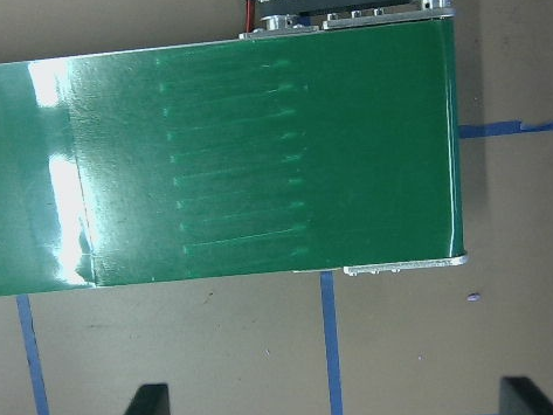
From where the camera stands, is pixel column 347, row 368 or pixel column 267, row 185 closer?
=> pixel column 267, row 185
